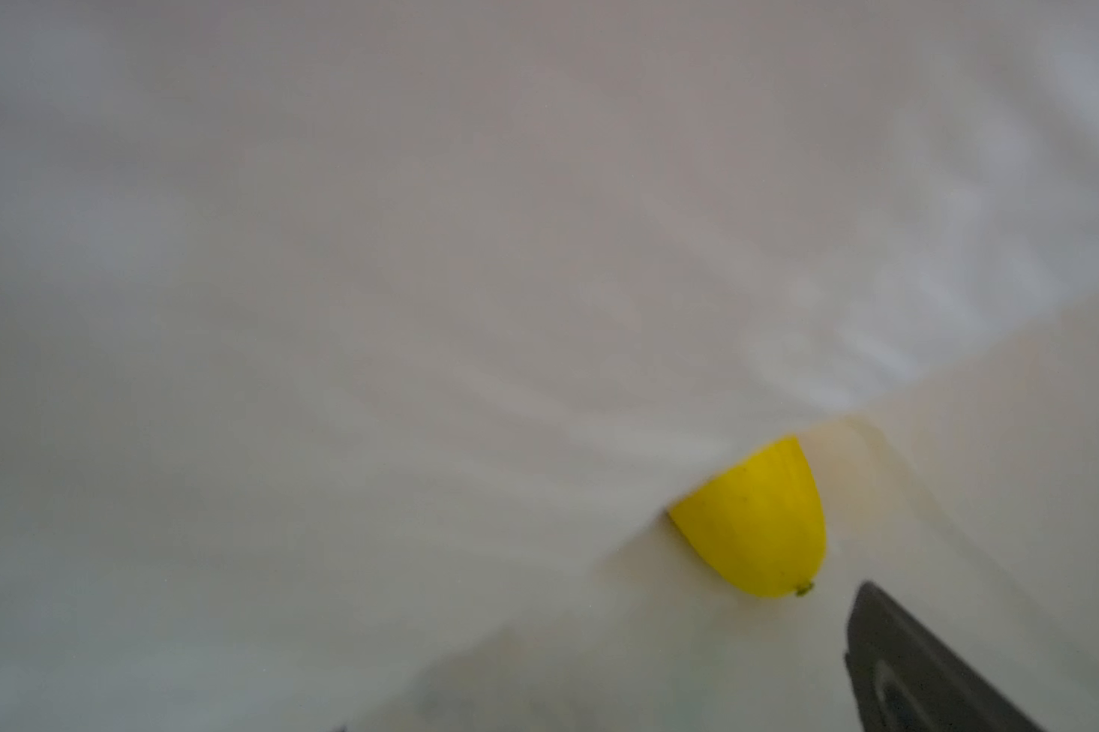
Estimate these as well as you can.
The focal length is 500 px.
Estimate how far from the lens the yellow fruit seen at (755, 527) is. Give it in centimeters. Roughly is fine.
17 cm
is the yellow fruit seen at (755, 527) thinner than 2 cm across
No
